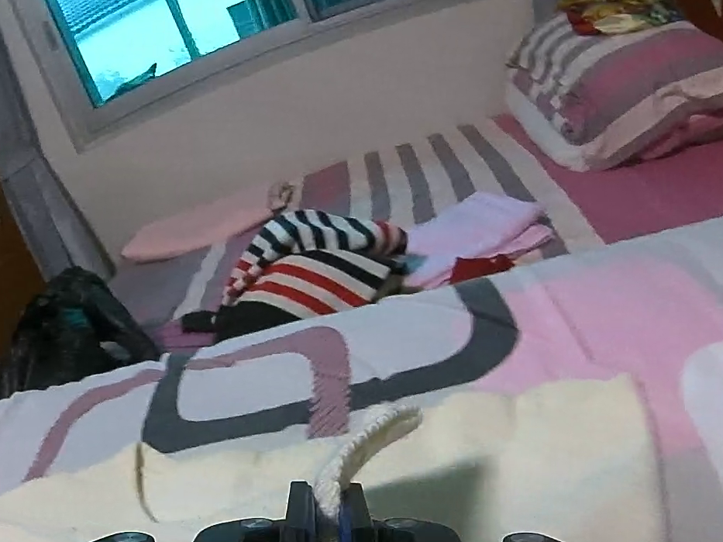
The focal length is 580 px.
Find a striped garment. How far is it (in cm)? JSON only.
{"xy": [294, 233], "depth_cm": 87.4}
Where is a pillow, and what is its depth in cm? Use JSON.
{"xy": [612, 99], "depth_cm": 102.0}
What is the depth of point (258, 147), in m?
1.787
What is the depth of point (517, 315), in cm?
33.9
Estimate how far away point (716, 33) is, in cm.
113.5
